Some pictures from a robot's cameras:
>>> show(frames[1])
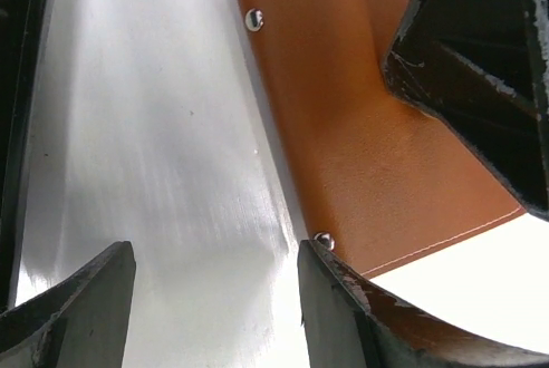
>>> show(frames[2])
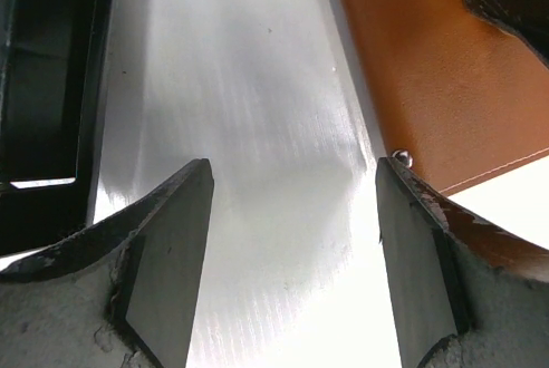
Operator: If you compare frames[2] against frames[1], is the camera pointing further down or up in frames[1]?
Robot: up
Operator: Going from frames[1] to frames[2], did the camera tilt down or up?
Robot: down
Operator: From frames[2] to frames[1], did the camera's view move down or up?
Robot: up
